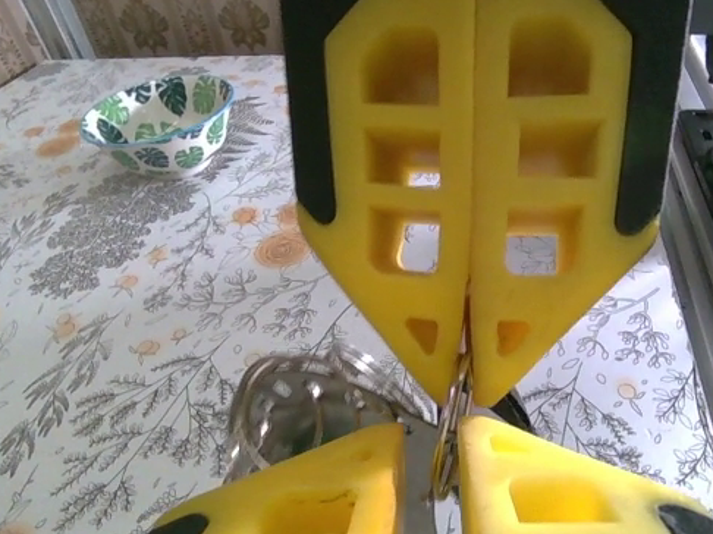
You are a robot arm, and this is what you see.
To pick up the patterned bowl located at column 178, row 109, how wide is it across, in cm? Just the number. 11.4
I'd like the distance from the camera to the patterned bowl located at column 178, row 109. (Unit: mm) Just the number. 515
